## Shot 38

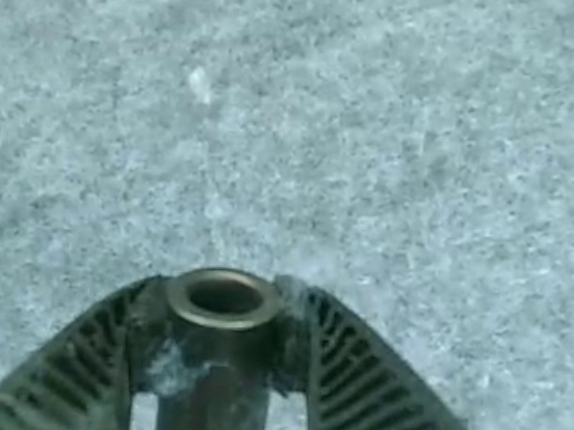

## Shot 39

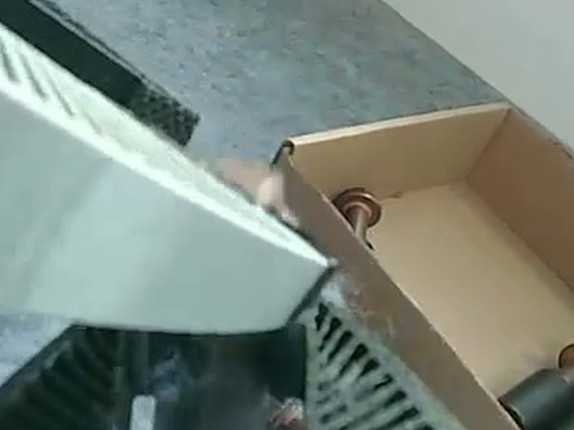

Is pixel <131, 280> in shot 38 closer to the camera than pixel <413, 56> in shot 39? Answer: yes
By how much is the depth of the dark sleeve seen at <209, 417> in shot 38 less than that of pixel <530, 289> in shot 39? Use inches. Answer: 9.3
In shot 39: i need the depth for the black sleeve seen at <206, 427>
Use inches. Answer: 4.6
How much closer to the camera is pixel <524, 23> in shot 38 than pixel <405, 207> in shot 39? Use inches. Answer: 7.2
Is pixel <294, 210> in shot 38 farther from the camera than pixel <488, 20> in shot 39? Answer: no
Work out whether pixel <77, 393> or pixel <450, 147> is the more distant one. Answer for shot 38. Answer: pixel <450, 147>
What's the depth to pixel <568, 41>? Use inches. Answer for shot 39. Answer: 17.9
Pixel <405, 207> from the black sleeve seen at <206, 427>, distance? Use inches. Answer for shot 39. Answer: 10.0
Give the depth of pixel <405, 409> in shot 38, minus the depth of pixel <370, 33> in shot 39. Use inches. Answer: -15.6
